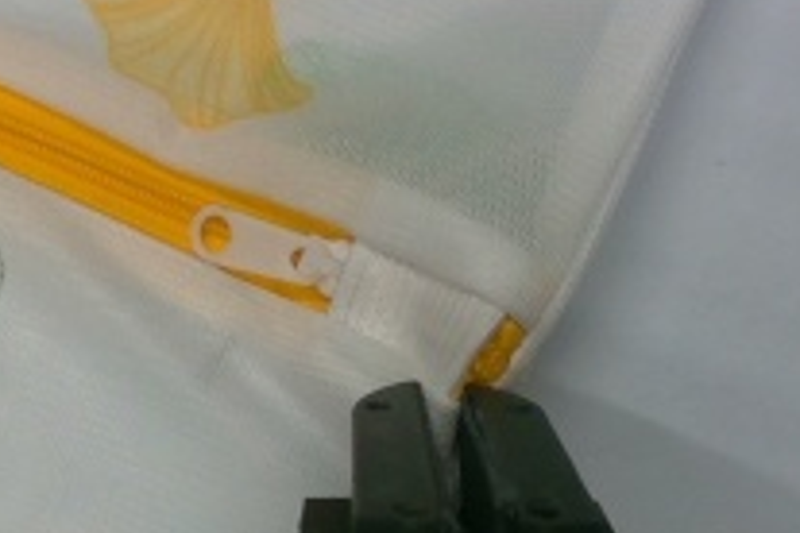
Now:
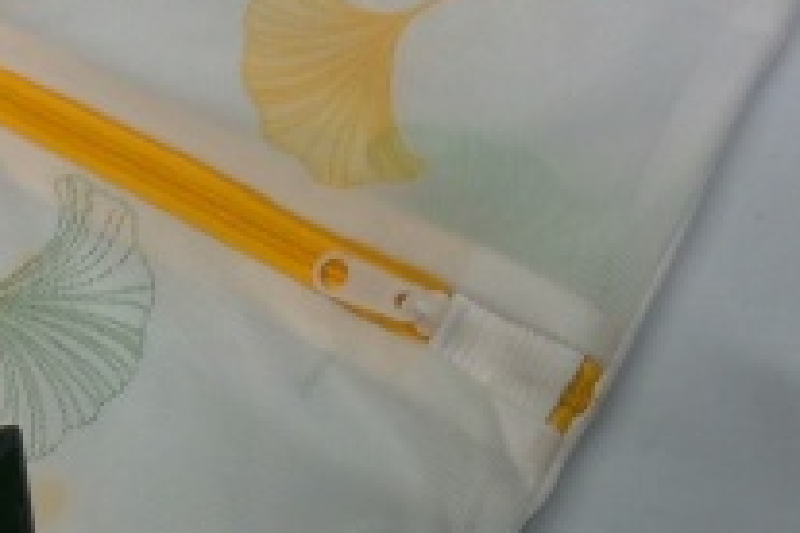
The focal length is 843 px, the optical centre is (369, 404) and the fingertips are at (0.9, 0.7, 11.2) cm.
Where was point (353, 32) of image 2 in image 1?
out of view
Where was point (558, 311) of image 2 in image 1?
[480, 258]
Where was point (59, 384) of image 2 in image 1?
out of view
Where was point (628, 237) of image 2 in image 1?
[562, 164]
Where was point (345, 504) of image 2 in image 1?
[271, 507]
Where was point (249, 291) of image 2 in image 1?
[110, 260]
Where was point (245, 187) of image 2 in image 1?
[93, 129]
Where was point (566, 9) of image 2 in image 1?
out of view
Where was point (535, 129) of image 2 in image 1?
[447, 36]
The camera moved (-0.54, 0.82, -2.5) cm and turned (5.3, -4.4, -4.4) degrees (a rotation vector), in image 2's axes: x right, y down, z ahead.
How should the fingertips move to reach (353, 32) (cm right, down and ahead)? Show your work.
Match in image 1: out of view, so can't triangulate
Estimated depth ≈ 16.4 cm
Right of the camera = (x - centre x) · depth / focal length = (353 - 369) · 16.4 / 843 = -0.3 cm
Down from the camera = (y - centre y) · depth / focal length = (32 - 404) · 16.4 / 843 = -7.2 cm
Offset = (right, down, depth) - fingertips = (-0.3, -7.2, 16.4) - (0.9, 0.7, 11.2) = (-1.2, -7.9, 5.2) cm
Between the fingers? no
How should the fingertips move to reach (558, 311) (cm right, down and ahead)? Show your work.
Match in image 1: (480, 258)
Lens distortion: small
Without the rotation = (480, 258) rotated by (-5.3, 4.4, 4.4) degrees = (553, 347)
Shift in y = 347 - 311 = 36 px
Pixels from centre = 347 - 404 = -57 px
Depth = (focal length · move down - pixels from centre · move ahead) / shift = (843 · 0.82 - (-57) · (-2.5)) / 36 = (691.26 - 142.5) / 36 = 548.76 / 36 = 15.2 cm
Right of the camera = (x - centre x) · depth / focal length = (558 - 369) · 15.2 / 843 = 3.4 cm
Down from the camera = (y - centre y) · depth / focal length = (311 - 404) · 15.2 / 843 = -1.7 cm
Offset = (right, down, depth) - fingertips = (3.4, -1.7, 15.2) - (0.9, 0.7, 11.2) = (2.5, -2.4, 4.0) cm
Between the fingers? no
